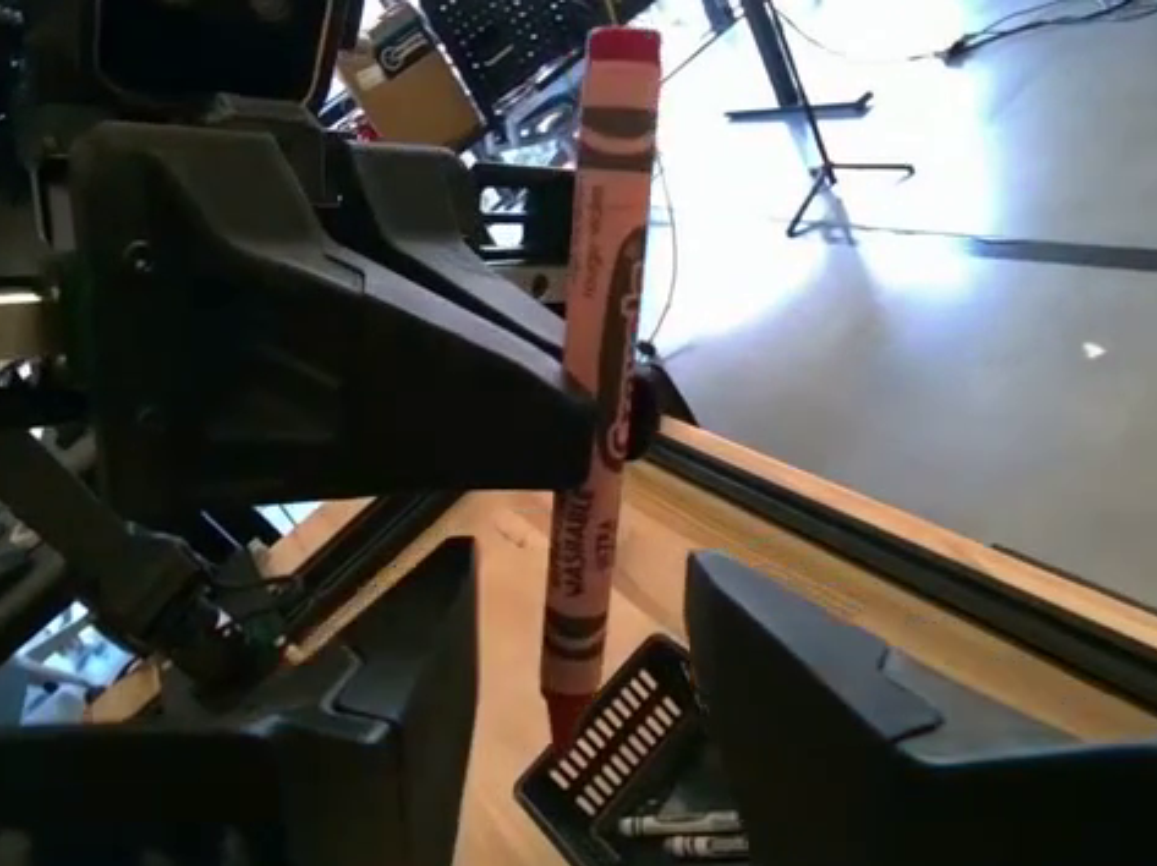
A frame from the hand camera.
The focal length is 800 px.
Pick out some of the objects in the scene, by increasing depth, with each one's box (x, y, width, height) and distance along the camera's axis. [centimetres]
- white marker: [663, 834, 86, 25]; 37.6 cm
- white marker: [619, 810, 122, 27]; 37.8 cm
- cardboard box: [338, 5, 144, 144]; 214.6 cm
- black tripod stand: [726, 0, 147, 122]; 299.9 cm

